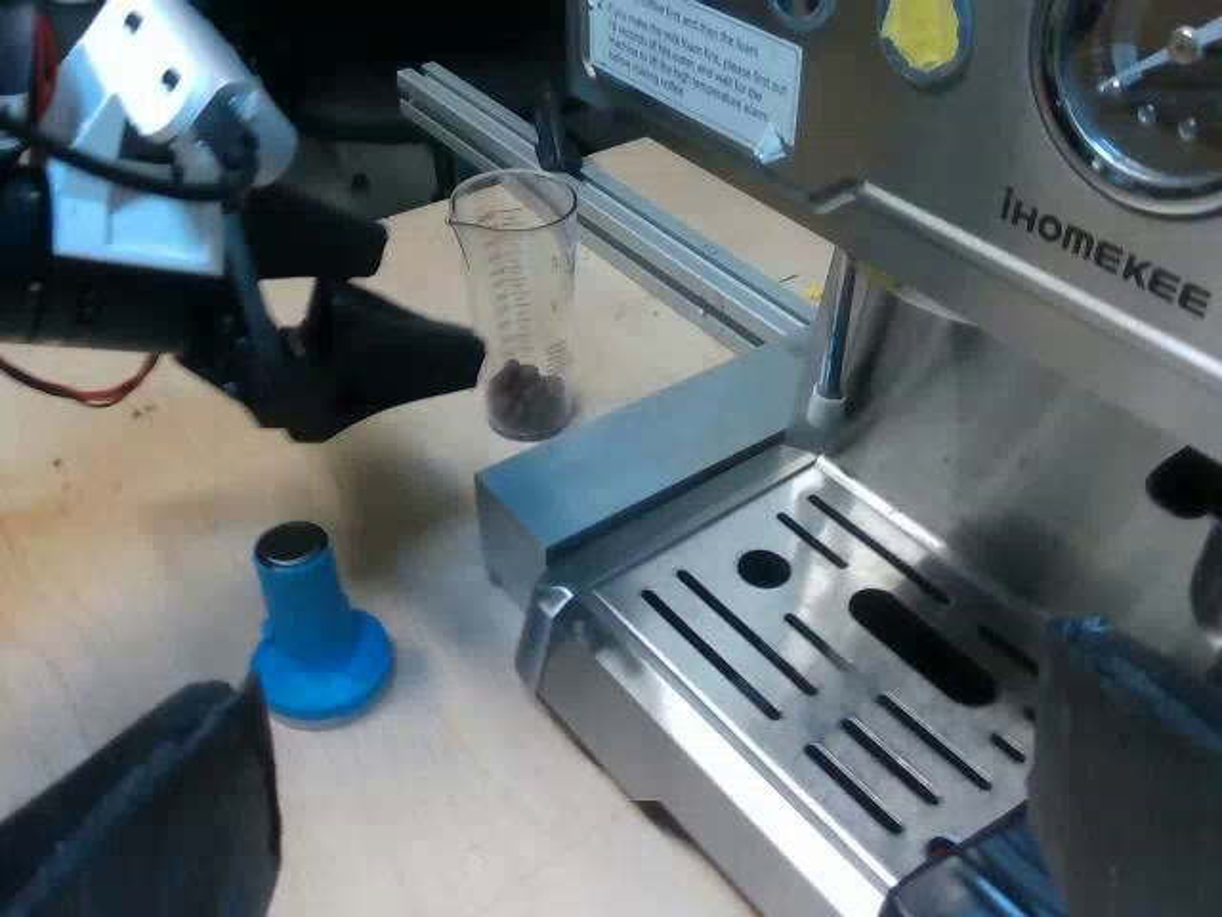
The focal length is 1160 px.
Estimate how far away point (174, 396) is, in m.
0.567
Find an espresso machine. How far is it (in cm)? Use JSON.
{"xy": [1070, 251], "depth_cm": 18.9}
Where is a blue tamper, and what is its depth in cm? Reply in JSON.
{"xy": [314, 629], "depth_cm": 40.4}
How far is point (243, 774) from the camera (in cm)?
9.8
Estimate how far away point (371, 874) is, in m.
0.379
